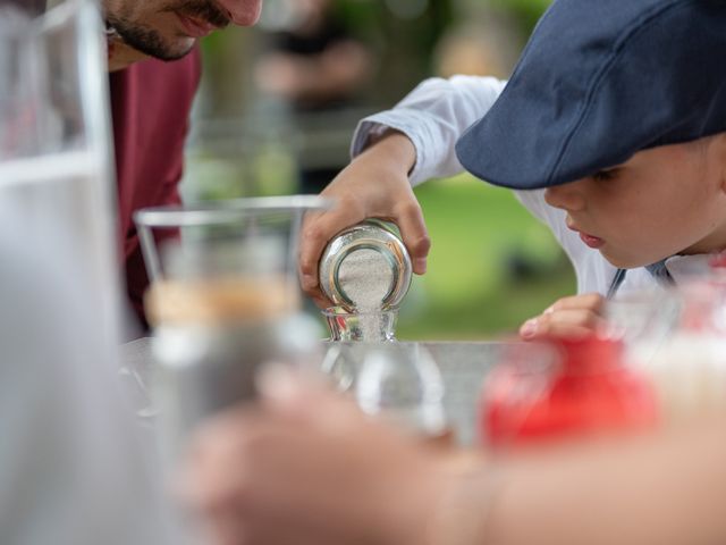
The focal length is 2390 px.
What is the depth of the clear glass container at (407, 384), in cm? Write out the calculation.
Edges: (415, 343), (415, 430)
Real size: about 5.3 cm
Size in pixels = 430 - 343 = 87 px
Distance from the camera = focal length * real size / size in pixels = 2390 * 5.3 / 87 = 145.6 cm
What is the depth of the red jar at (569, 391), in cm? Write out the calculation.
Edges: (481, 418), (652, 390)
Real size: about 9.7 cm
Size in pixels = sqrt((652 - 481)^2 + (418 - 390)^2) = 173 px
Distance from the camera = focal length * real size / size in pixels = 2390 * 9.7 / 173 = 134.0 cm
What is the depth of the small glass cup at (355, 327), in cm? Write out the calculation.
Edges: (323, 315), (397, 318)
Real size: about 5.7 cm
Size in pixels = sqrt((397 - 323)^2 + (318 - 315)^2) = 74 px
Distance from the camera = focal length * real size / size in pixels = 2390 * 5.7 / 74 = 184.1 cm
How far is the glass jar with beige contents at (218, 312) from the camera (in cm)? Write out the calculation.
Edges: (177, 207), (177, 456)
Real size: about 14.0 cm
Size in pixels = 456 - 207 = 249 px
Distance from the camera = focal length * real size / size in pixels = 2390 * 14.0 / 249 = 134.4 cm
